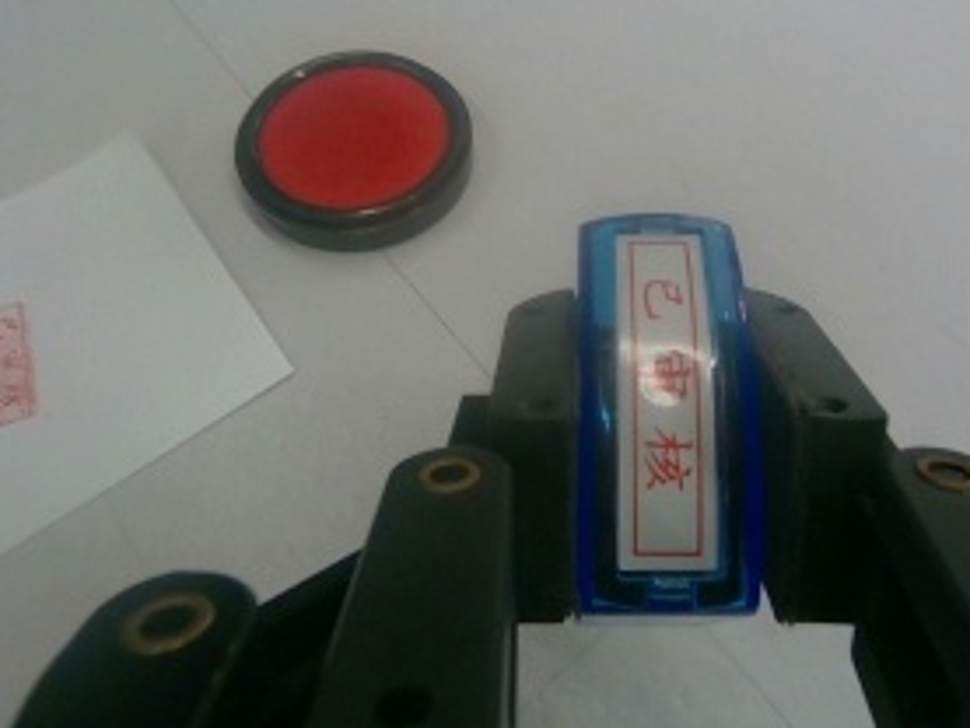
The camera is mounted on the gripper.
Query: Which sits closer to the frame's left border: the stamp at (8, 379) or the red disc?
A) the red disc B) the stamp
Result: B
Query: If the stamp is pushed straight away from the red disc, which way does the stamp slide in the image, left or right?
A) right B) left
Result: B
